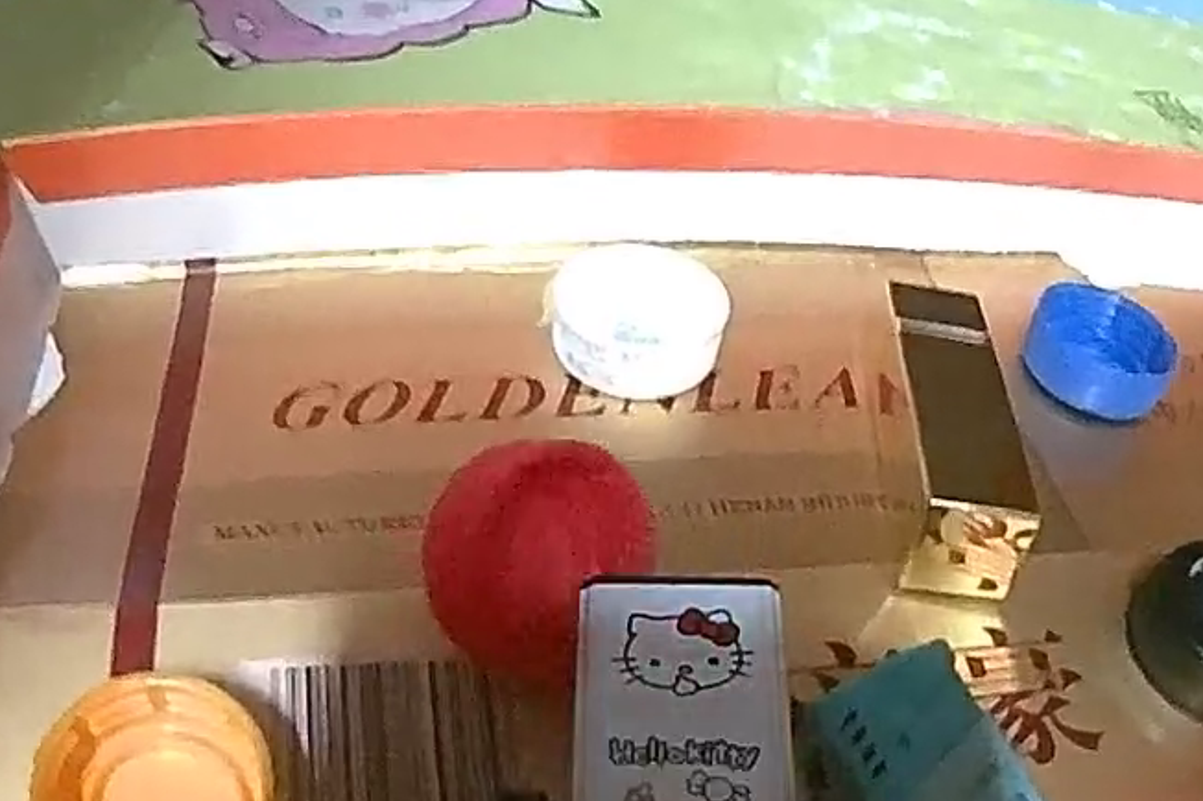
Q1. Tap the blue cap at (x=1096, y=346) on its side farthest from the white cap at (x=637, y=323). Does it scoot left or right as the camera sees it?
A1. left

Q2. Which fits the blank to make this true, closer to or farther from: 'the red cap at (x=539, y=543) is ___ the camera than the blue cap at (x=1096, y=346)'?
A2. closer to

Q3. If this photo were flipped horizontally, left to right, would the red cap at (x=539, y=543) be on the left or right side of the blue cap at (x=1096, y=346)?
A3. right

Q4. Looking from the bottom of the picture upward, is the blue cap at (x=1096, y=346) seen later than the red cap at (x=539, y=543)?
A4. yes

